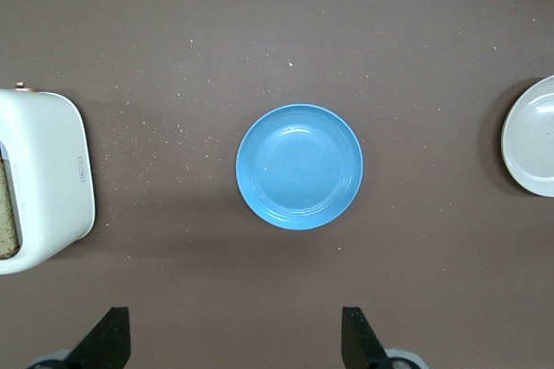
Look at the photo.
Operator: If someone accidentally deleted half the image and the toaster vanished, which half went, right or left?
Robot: left
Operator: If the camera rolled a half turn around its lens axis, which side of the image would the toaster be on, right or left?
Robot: right
